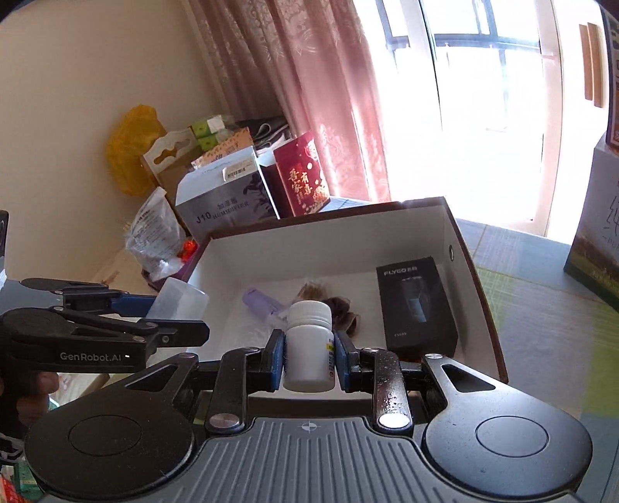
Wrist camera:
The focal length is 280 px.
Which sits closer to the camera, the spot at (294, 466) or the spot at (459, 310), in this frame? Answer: Of the spot at (294, 466) and the spot at (459, 310), the camera is closer to the spot at (294, 466).
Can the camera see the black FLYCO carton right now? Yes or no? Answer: Yes
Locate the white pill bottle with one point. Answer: (310, 344)
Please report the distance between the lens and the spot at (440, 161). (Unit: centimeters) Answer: The distance from the camera to the spot at (440, 161) comes out to 138.7 centimetres.
